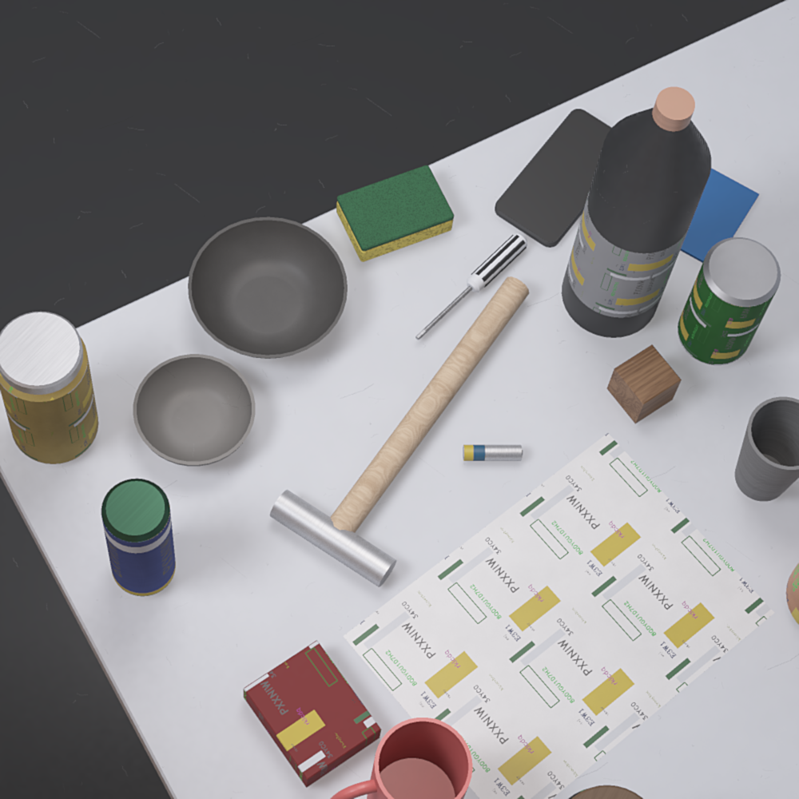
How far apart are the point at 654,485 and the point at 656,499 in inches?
0.53

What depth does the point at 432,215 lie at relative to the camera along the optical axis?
180.4 cm

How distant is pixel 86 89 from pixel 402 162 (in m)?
0.422

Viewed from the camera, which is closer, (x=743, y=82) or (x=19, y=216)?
(x=743, y=82)

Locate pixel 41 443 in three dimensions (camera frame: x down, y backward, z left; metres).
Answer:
(0.037, -1.663, 0.295)

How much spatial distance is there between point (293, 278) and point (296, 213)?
0.780 metres

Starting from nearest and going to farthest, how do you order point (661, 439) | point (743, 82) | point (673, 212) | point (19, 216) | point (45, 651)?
point (673, 212) → point (661, 439) → point (743, 82) → point (45, 651) → point (19, 216)

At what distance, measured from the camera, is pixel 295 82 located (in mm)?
2644

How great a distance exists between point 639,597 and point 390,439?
0.249m

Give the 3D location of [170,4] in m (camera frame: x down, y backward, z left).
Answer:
(-0.526, -2.683, 0.305)

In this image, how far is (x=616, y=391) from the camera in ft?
5.763

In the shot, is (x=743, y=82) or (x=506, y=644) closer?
(x=506, y=644)

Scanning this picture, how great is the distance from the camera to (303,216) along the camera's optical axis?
8.401 ft

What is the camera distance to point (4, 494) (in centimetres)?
237.6

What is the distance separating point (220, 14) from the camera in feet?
8.797

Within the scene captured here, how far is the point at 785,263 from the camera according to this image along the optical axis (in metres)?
1.837

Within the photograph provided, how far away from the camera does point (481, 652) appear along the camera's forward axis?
1662 mm
